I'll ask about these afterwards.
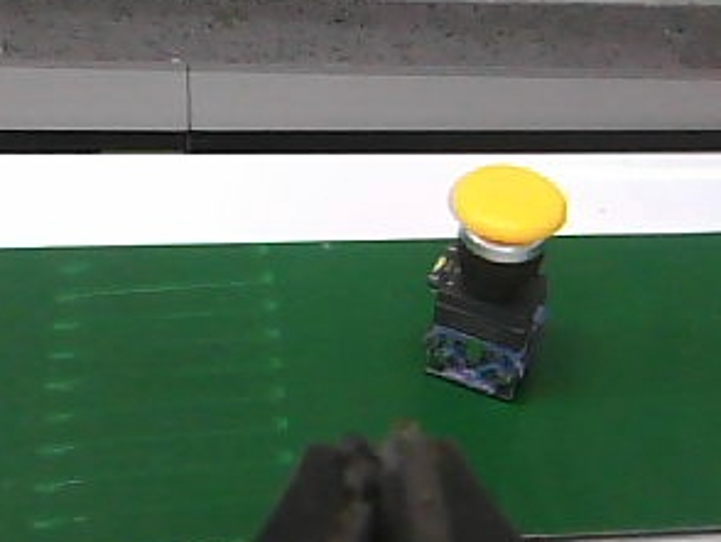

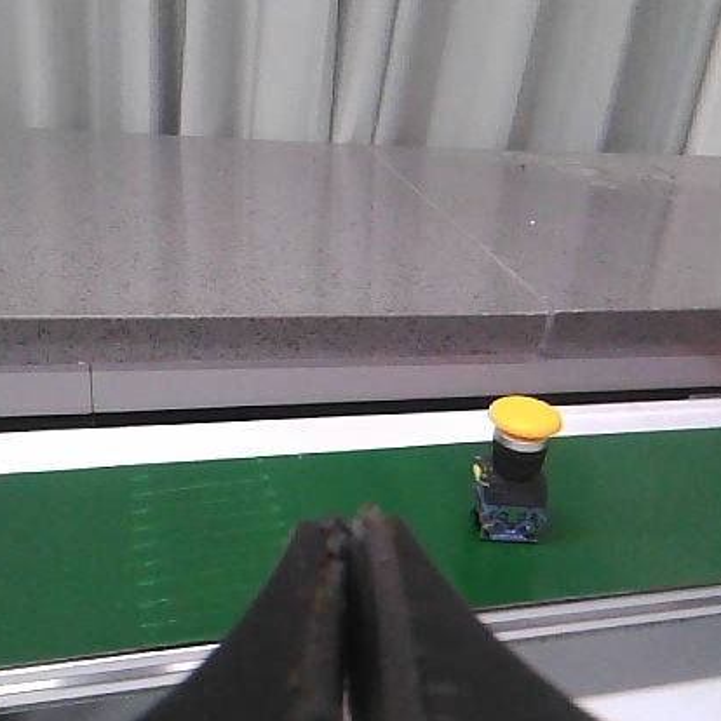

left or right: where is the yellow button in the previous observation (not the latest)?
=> right
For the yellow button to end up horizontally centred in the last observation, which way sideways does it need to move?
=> left
